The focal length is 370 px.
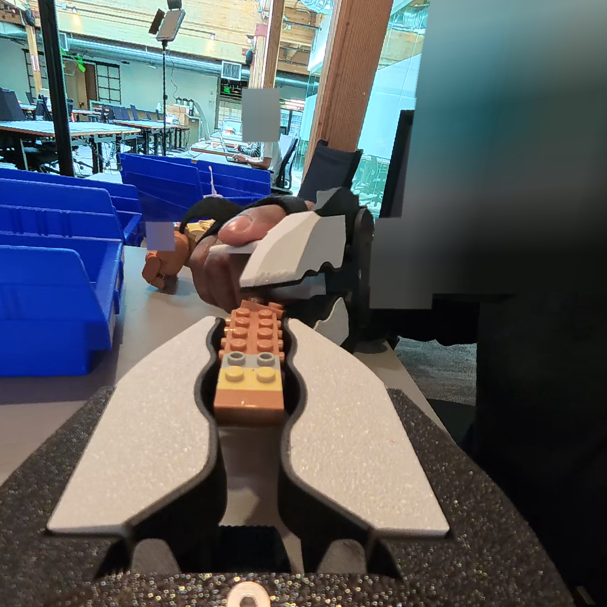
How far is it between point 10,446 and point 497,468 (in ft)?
1.060

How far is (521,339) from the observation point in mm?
284

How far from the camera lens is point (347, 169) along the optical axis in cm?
91.9

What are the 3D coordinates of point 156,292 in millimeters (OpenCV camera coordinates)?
(-178, -10, 423)

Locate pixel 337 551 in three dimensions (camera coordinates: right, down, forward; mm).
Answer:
(5, 39, 54)

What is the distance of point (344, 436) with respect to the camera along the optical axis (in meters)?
0.078

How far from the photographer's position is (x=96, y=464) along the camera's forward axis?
0.208 ft

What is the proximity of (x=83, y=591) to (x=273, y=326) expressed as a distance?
0.088 m

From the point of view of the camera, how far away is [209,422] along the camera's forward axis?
0.077 m

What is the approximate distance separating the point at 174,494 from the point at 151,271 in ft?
1.286

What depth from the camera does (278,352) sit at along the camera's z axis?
108 mm

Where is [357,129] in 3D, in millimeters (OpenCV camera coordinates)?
(192, -671, 1636)

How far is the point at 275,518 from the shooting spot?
7.32 inches

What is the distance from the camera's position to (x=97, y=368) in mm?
269

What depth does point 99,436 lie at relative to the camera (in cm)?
7.0
